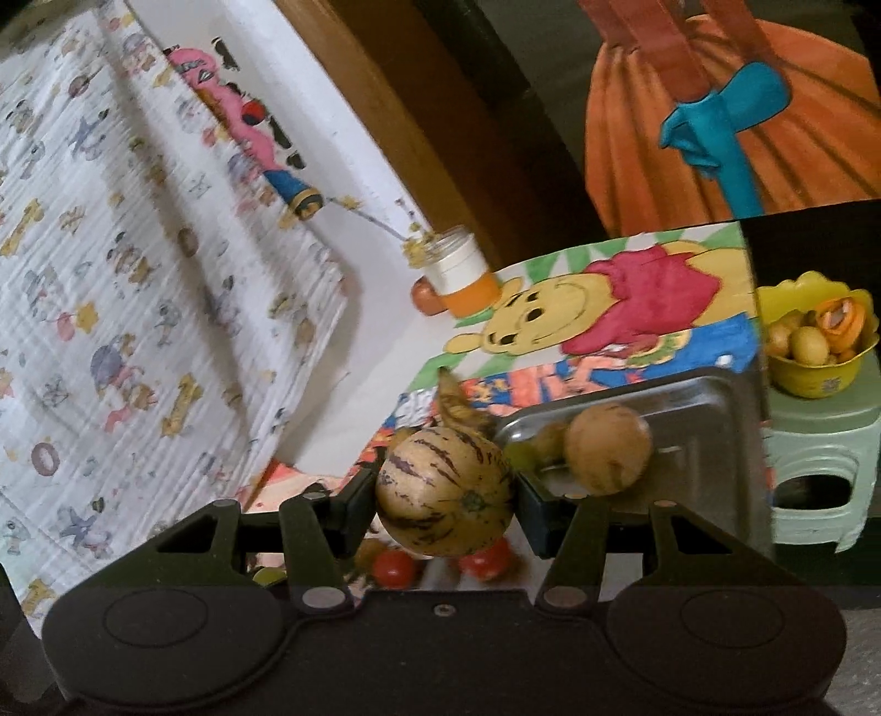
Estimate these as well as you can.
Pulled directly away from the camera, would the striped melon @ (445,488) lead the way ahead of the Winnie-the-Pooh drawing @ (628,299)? no
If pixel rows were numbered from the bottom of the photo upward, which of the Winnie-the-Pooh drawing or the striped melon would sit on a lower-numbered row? the striped melon
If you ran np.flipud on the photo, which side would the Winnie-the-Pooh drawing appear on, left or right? right
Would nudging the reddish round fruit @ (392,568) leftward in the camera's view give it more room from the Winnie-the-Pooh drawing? yes
